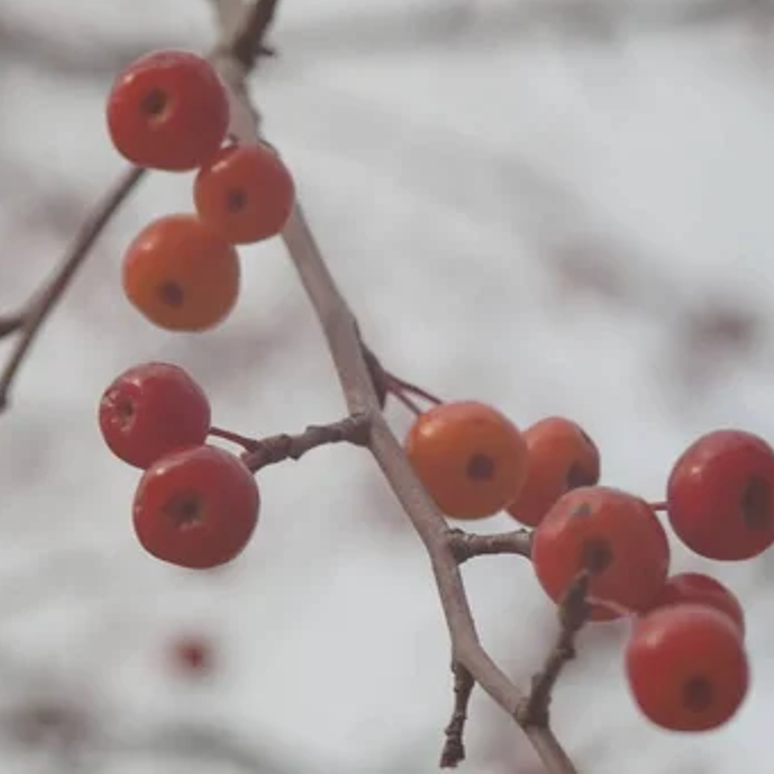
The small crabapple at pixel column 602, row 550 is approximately 0.01 m in width.
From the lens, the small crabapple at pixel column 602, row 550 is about 0.13 m away.
